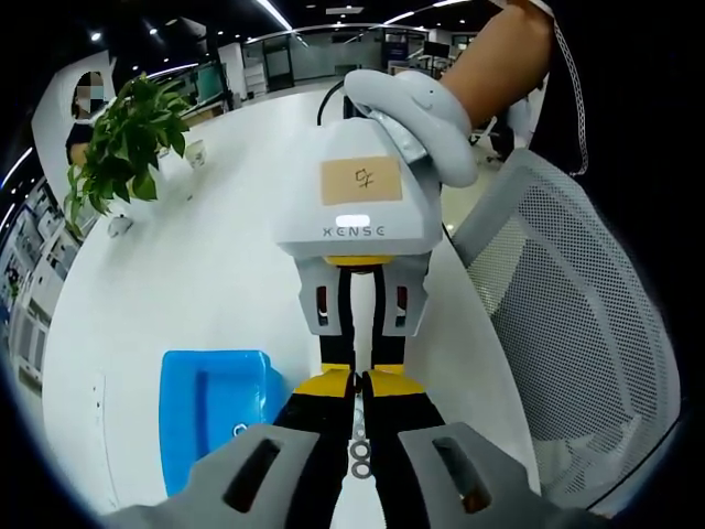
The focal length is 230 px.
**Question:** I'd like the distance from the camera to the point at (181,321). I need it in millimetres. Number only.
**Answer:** 237

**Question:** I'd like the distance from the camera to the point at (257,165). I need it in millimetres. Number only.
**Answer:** 480

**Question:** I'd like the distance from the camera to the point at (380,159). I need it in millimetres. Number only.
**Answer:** 68

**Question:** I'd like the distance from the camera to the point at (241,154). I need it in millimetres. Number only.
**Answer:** 540

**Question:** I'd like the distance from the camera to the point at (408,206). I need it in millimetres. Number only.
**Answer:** 68

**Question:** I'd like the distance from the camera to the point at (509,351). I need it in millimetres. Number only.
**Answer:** 278

